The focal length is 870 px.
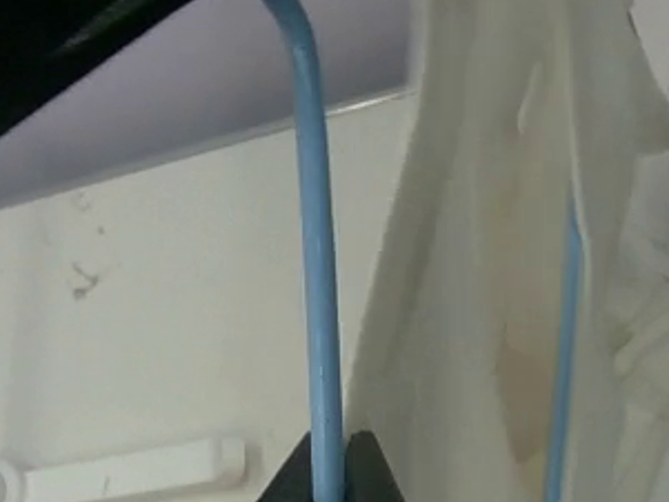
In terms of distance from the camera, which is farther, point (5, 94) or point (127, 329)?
point (127, 329)

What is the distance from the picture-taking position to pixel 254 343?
60.4 centimetres

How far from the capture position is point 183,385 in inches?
23.79

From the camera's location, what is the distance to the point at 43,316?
0.676 metres

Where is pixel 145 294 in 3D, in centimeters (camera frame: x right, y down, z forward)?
(-14.1, 3.3, 65.5)

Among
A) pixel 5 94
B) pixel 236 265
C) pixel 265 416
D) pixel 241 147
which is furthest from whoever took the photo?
pixel 241 147

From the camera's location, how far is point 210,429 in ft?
1.902

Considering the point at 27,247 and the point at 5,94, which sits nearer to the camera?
the point at 5,94

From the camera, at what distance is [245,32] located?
0.678 m

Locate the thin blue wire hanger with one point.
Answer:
(316, 252)

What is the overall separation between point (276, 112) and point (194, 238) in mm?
143

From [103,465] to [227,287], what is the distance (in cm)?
15.3

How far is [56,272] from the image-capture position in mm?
696

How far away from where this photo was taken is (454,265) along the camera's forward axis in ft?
0.619

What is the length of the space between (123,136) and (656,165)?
43.6 cm

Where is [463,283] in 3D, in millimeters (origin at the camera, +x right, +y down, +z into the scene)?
(29, 7, 193)

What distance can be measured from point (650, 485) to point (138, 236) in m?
0.420

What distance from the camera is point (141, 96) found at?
726mm
